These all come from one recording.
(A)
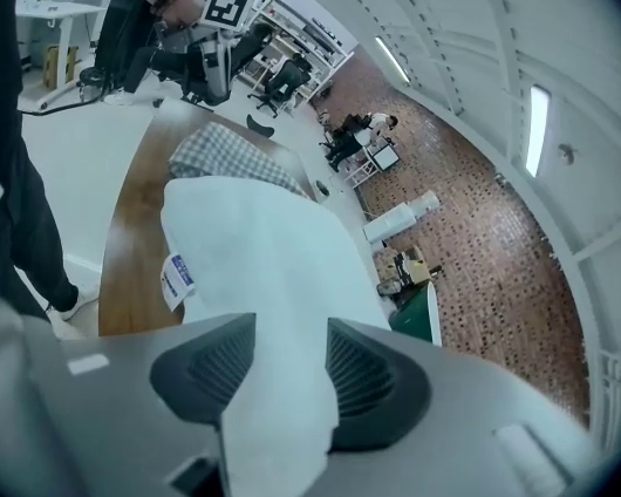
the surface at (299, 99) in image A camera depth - 3.32 m
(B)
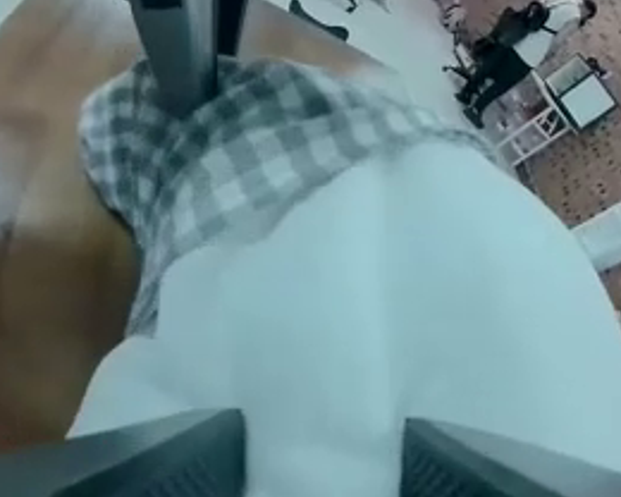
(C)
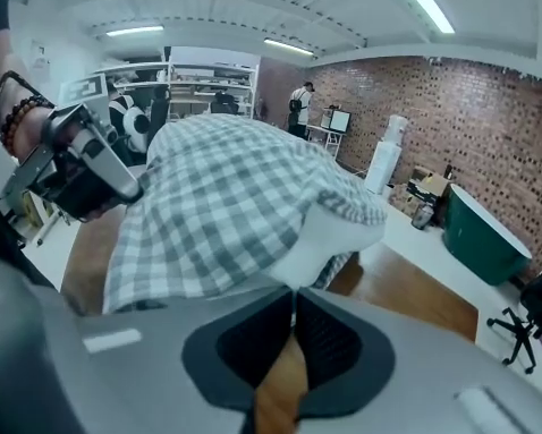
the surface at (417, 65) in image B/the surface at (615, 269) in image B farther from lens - the surface at (417, 65) in image B
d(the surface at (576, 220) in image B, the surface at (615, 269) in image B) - 0.58 m
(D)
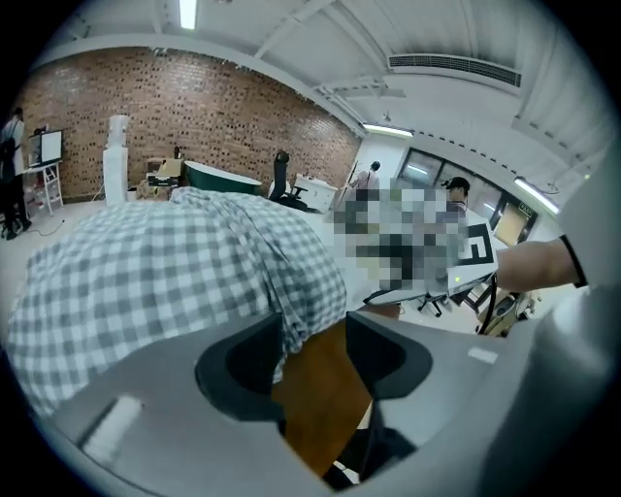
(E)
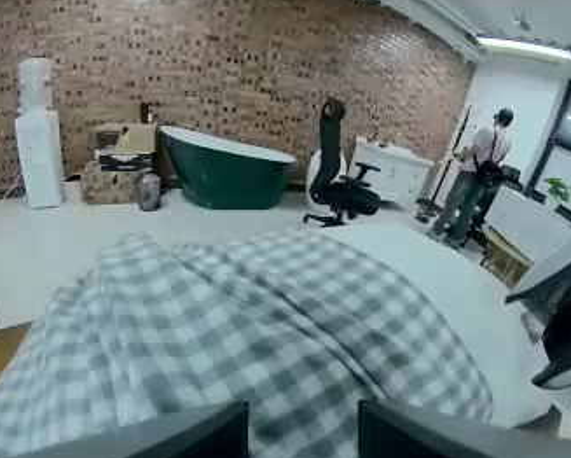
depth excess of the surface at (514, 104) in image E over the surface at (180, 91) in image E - 0.85 m
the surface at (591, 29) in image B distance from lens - 3.05 m
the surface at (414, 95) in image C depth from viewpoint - 1.78 m
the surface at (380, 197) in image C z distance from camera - 2.38 m
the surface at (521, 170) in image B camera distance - 3.37 m
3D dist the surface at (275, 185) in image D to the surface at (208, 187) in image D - 1.01 m
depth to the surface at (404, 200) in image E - 3.84 m
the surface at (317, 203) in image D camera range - 3.91 m
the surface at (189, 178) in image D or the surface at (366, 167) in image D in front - the surface at (189, 178) in image D
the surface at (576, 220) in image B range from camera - 2.72 m
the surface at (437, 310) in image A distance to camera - 2.32 m
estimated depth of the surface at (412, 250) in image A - 2.50 m
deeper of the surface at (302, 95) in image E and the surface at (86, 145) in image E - the surface at (302, 95) in image E
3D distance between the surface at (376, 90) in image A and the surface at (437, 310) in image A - 5.96 m
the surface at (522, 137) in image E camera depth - 3.29 m
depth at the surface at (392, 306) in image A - 2.63 m
